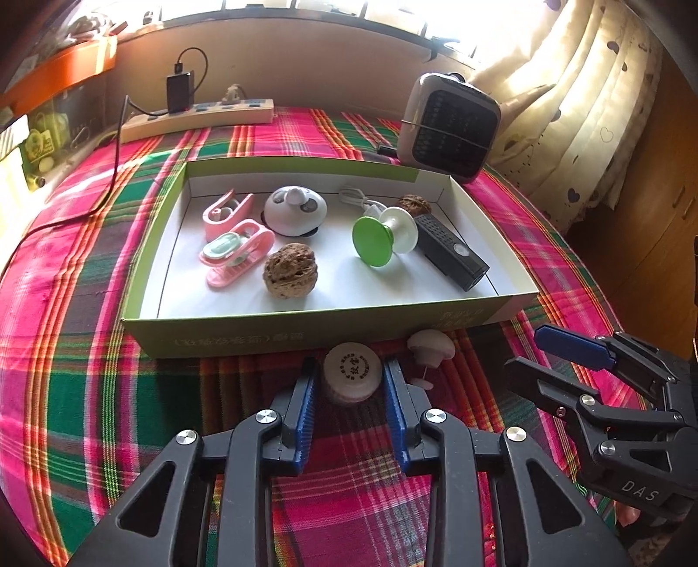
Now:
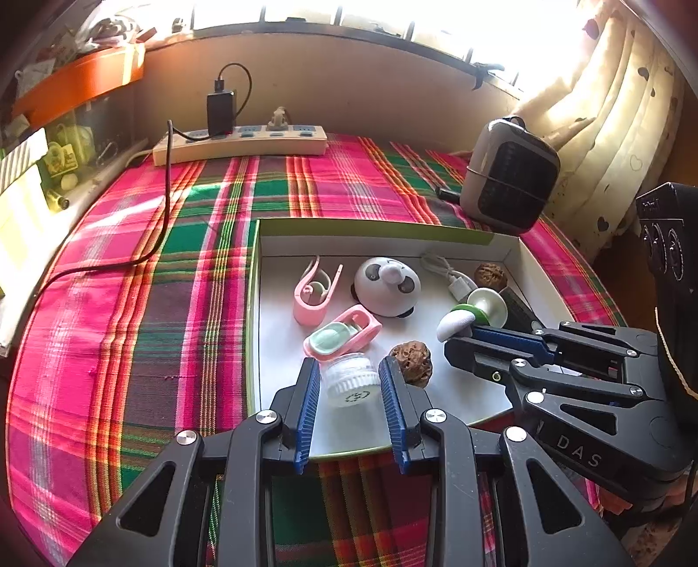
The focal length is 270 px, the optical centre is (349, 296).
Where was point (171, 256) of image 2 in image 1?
[120, 206]
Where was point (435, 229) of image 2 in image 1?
[354, 164]
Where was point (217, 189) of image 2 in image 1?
[168, 154]
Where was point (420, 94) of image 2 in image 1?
[373, 67]
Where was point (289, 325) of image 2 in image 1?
[200, 243]
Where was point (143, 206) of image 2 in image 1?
[105, 173]
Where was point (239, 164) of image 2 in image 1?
[192, 135]
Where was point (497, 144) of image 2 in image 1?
[428, 93]
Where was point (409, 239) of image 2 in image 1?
[324, 174]
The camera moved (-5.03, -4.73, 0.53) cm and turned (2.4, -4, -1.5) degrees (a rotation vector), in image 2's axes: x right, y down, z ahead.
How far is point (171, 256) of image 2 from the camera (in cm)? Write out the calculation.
Same point in image 1: (120, 206)
Lens distortion: too large to triangulate
Depth by eye ≈ 17.7 cm
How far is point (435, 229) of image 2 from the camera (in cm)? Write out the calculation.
Same point in image 1: (354, 164)
Lens distortion: too large to triangulate
Depth by eye ≈ 20.2 cm
